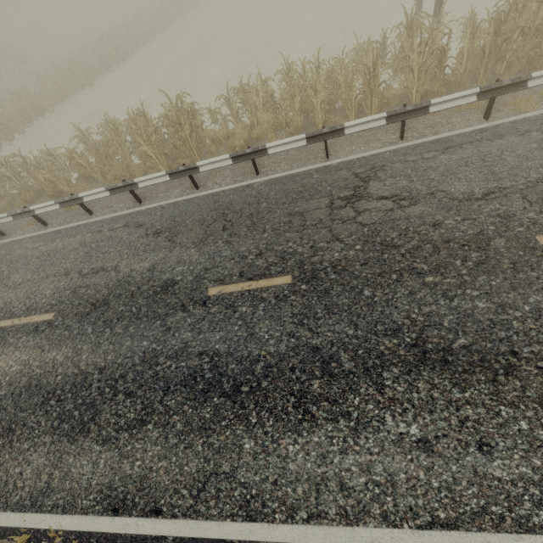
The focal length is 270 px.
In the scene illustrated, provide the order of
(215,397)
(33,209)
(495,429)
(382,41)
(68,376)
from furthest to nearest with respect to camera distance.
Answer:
(382,41)
(33,209)
(68,376)
(215,397)
(495,429)

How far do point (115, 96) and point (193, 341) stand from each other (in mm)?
23203

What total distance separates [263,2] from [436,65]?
24.7 m

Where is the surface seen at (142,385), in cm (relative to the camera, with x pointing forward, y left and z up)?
(488, 233, -205)

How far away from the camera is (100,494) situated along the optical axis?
4113 millimetres

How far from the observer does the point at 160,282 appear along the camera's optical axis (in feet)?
20.4

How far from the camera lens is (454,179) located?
5660 millimetres

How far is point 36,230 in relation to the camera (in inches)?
386

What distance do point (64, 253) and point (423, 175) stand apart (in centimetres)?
985

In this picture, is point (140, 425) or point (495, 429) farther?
point (140, 425)

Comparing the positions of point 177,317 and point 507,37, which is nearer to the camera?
point 177,317

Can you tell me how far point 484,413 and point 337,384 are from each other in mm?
1815

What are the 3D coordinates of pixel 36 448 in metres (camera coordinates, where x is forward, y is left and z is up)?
(4.78, 4.15, -3.12)

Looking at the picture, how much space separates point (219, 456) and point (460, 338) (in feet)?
12.7

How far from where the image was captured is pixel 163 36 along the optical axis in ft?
87.1

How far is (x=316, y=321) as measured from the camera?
15.3 ft

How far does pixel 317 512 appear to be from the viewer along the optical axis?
3346 millimetres

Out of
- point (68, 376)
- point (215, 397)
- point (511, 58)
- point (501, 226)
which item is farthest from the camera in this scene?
point (511, 58)

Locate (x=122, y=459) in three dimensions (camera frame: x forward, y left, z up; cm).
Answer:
(429, 235, -297)

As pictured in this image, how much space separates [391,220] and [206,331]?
4252 millimetres

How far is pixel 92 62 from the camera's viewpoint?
22.4m

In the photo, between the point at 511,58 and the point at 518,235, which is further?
the point at 511,58

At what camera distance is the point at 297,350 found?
4461 mm
